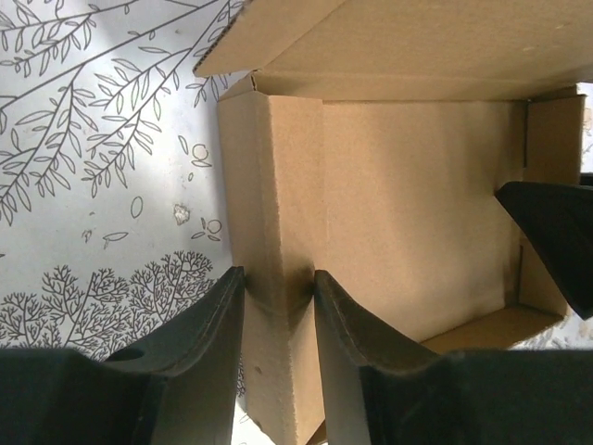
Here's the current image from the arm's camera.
What is the forward (approach-axis) distance from the jaw tips to the box @ column 404, row 106? 8.4 centimeters
how much do we shift the wrist sideways to center the fingers on the box @ column 404, row 106 5.8 centimeters to the right
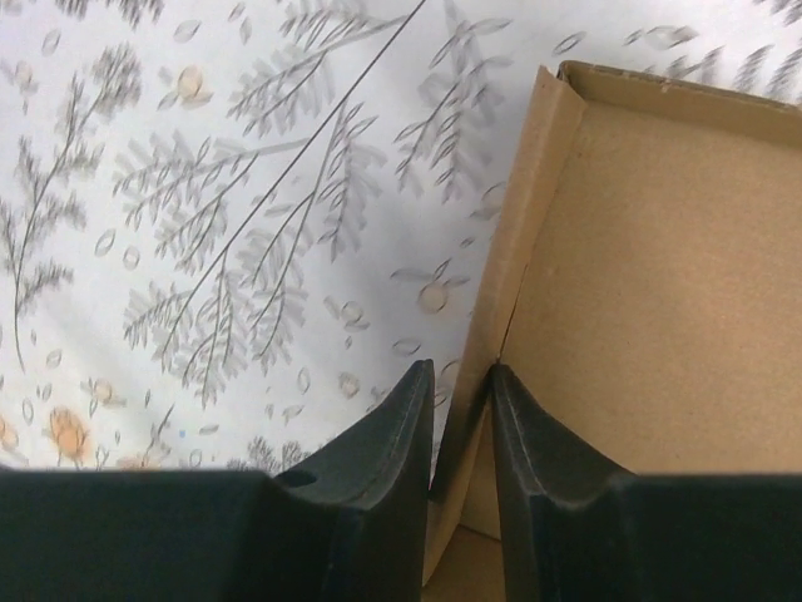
how much do we shift the wrist sideways to center the fingers on the box @ column 738, row 306 6.6 centimeters to the right
